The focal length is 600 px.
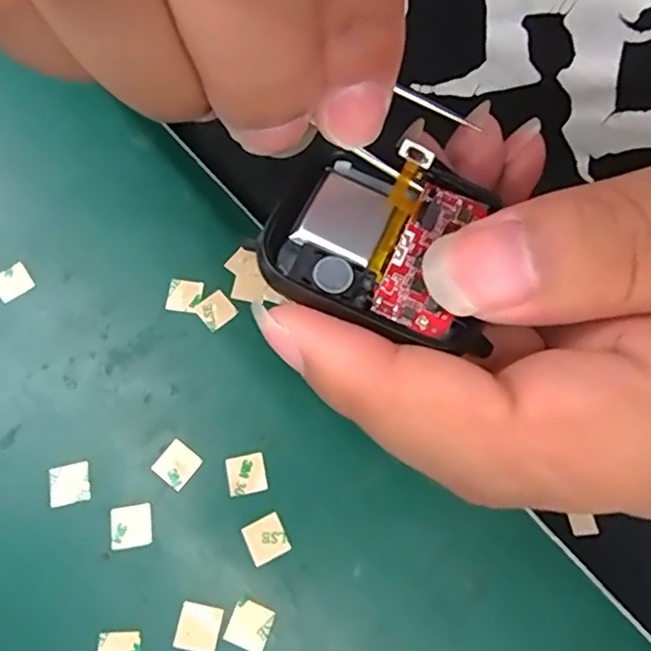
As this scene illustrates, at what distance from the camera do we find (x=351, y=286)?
0.353 feet

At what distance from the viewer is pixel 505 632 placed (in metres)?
0.239

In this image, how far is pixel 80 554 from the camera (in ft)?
0.779

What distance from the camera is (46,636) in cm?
22.7

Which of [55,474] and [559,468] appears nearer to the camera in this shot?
[559,468]

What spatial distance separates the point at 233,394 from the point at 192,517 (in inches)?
2.05

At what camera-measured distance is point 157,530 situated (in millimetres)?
242

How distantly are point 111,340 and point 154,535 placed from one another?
0.085 metres

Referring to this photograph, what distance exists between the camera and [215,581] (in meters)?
0.238

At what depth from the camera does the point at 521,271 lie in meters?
0.098

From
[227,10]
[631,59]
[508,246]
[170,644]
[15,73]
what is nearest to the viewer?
[227,10]

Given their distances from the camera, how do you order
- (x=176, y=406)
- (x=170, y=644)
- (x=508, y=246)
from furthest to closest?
(x=176, y=406)
(x=170, y=644)
(x=508, y=246)

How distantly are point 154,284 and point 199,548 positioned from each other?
0.117 meters

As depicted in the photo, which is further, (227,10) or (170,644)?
(170,644)

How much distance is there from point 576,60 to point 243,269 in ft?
0.543

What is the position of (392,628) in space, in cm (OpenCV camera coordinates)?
(2.5, 11.5, 23.8)

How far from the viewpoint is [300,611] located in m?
0.237

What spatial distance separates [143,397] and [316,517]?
0.293ft

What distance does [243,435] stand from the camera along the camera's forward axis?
258mm

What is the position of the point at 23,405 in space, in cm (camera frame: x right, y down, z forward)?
(-12.9, 3.4, 25.4)

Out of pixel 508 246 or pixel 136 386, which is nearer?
pixel 508 246

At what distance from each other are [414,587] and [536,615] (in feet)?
0.156

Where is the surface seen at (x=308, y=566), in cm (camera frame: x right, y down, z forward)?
(-0.7, 9.4, 24.2)
